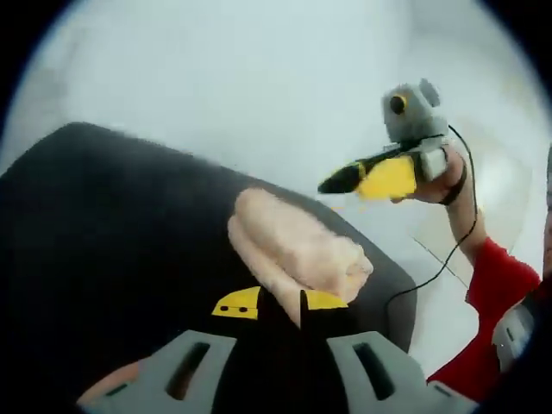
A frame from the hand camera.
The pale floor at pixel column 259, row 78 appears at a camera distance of 46 centimeters.
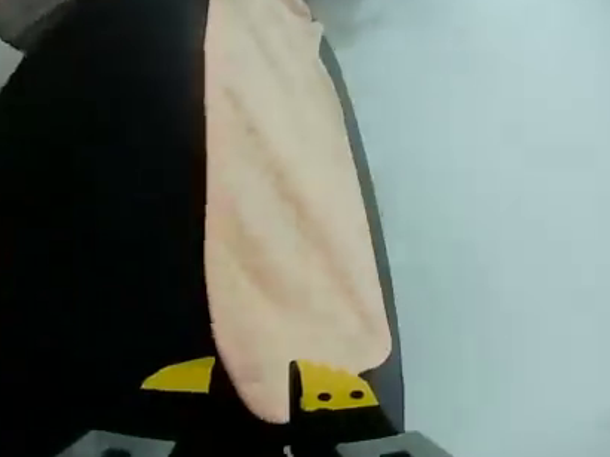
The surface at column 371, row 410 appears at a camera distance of 8 centimeters.
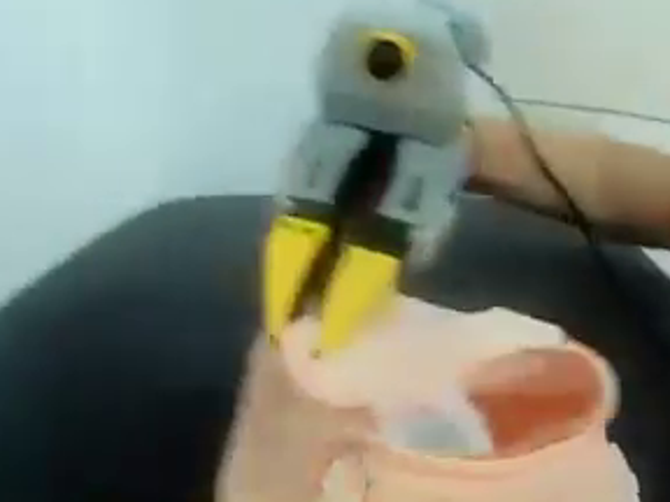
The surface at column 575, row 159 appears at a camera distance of 37 centimeters.
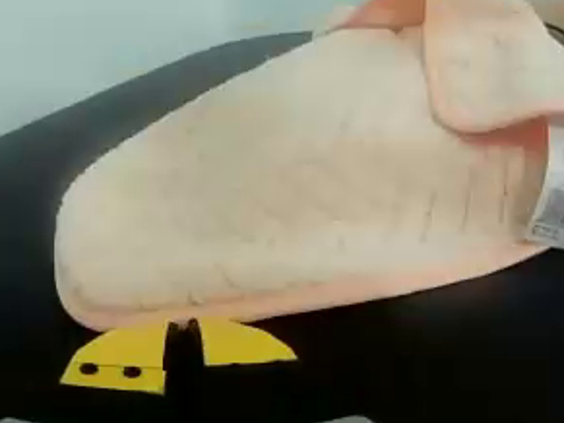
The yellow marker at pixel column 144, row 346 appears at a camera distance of 9 centimeters.
